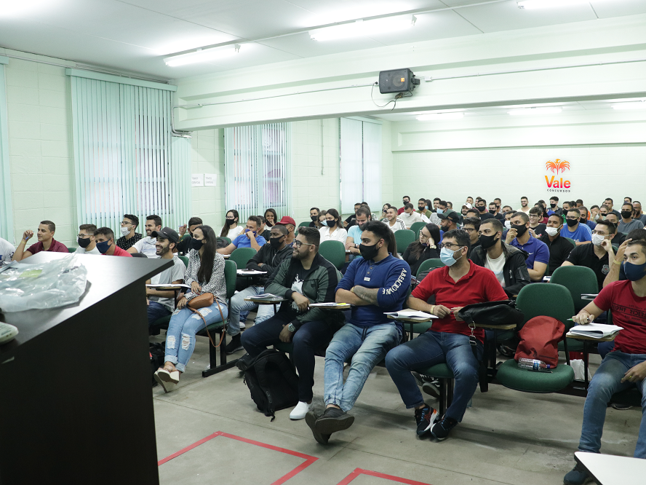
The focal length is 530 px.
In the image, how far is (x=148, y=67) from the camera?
27.6 feet

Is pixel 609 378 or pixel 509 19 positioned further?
pixel 509 19

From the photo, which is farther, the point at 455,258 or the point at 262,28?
the point at 262,28

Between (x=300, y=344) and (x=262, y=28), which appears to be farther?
(x=262, y=28)

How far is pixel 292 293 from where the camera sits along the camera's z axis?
4.17 m

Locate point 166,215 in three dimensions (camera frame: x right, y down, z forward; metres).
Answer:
(-2.70, -0.47, 9.26)

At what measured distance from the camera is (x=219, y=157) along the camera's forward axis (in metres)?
10.4

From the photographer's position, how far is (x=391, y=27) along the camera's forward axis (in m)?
6.42

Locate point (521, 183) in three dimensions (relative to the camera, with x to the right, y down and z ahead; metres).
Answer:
(5.70, -1.70, 15.16)

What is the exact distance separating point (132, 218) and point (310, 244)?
4068 mm

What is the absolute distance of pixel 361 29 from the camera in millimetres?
6496

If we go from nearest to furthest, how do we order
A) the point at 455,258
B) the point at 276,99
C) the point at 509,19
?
the point at 455,258
the point at 509,19
the point at 276,99

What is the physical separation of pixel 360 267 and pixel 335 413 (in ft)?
3.86

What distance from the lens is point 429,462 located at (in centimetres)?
310

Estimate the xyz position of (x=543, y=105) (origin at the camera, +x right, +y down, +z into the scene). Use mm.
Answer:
(5523, -3411, 13232)

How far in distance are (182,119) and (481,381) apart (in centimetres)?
741

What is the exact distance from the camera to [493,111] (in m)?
14.0

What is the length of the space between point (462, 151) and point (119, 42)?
11.3 metres

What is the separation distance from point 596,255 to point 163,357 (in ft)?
13.5

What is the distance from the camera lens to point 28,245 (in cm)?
729

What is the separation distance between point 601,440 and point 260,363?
235 centimetres

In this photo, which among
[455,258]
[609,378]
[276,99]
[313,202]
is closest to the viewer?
[609,378]

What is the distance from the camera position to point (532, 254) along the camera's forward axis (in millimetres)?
5258
